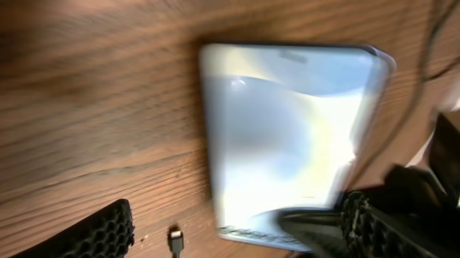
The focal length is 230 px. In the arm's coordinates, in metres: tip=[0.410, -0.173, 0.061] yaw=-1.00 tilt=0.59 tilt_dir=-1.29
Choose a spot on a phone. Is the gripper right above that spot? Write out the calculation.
Phone: pixel (286, 162)
Where the gripper would land: (169, 130)
Offset right in the image ≈ 0.057 m
Offset up in the image ≈ -0.019 m
Image right, in the arm's axes = (cos(yaw), sin(yaw)) = (cos(-1.00), sin(-1.00)) = (0.540, -0.841)
Image up, in the arm's axes = (-sin(yaw), cos(yaw)) = (0.841, 0.540)
Move = offset right * image right + offset up * image up = 0.057 * (0.540, -0.841) + (-0.019) * (0.841, 0.540) = (0.015, -0.058) m
New position = tip + move = (0.410, -0.173) + (0.015, -0.058) = (0.425, -0.231) m
Length of the move = sqrt(0.015^2 + (-0.058)^2) = 0.060 m
Lined up (within 0.02 m)? 0.060 >= 0.02, so no
